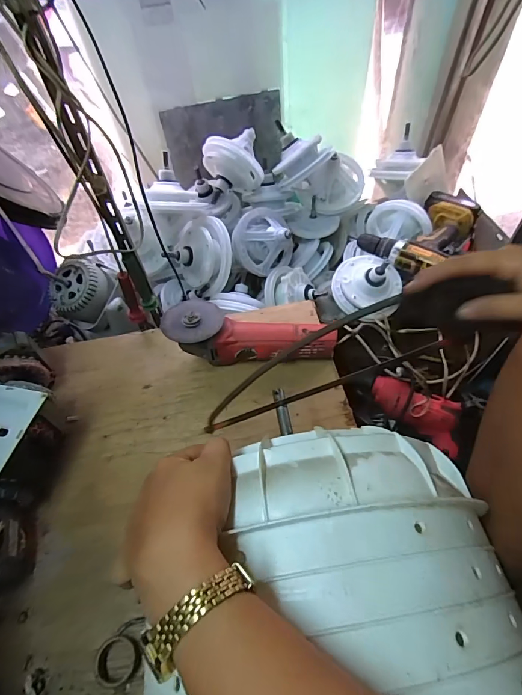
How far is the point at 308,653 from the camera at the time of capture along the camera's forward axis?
0.17 m

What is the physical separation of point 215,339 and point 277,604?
0.44 meters

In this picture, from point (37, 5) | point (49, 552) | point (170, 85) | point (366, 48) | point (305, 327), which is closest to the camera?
point (37, 5)

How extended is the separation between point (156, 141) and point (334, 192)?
0.51 metres

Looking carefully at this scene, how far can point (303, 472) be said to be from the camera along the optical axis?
25.1 cm

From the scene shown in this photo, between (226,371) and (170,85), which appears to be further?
(170,85)

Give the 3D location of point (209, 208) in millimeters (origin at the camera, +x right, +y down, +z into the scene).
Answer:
(-118, -314, 871)

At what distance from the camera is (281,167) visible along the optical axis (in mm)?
843

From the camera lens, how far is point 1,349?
578mm

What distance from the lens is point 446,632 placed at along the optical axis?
7.89 inches

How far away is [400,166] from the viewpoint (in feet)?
2.93

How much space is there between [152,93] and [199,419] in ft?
2.79

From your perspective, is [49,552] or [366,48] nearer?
[49,552]

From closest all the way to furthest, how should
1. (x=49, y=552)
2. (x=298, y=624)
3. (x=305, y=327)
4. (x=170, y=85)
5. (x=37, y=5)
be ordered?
(x=298, y=624) → (x=37, y=5) → (x=49, y=552) → (x=305, y=327) → (x=170, y=85)

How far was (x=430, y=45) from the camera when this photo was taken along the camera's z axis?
880 millimetres

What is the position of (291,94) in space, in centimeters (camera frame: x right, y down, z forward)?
(7.3, -60.1, 92.1)

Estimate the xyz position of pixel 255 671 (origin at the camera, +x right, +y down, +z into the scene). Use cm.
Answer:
(-0.3, 13.7, 15.6)

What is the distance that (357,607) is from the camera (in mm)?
202

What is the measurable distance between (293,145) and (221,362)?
523 millimetres

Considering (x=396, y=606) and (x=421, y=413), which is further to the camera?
(x=421, y=413)

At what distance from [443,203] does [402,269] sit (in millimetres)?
188

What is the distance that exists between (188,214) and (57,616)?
70.9 cm

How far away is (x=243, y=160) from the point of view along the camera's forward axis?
0.83 m
